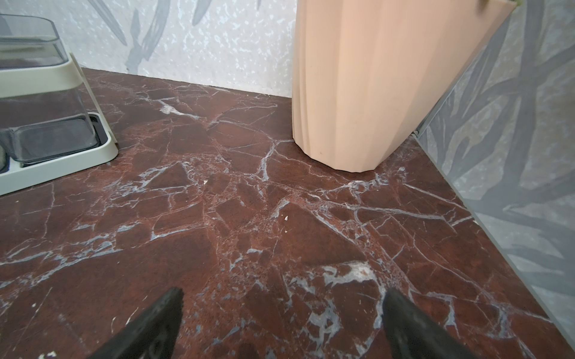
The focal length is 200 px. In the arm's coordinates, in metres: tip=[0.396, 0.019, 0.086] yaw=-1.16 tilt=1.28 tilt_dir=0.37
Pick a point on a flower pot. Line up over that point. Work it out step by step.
Flower pot: at (382, 55)
Where the gripper would land: (267, 336)
Error right in the picture ≈ 0.076 m
Error up in the picture ≈ 0.156 m
Picture right, in the arm's axes = (cos(yaw), sin(yaw)) = (cos(-1.16), sin(-1.16)) = (0.399, -0.917)
Picture up, in the arm's axes = (-sin(yaw), cos(yaw)) = (0.917, 0.399)
Move = error right × picture right + error up × picture up = 0.076 × (0.399, -0.917) + 0.156 × (0.917, 0.399) = (0.173, -0.007) m
New position = tip + move = (0.396, 0.019) + (0.173, -0.007) = (0.569, 0.012) m
Distance to move = √(0.173² + (-0.007)²) = 0.173 m
Lined up before the move (within 0.02 m)? 0.173 ≥ 0.02, so no
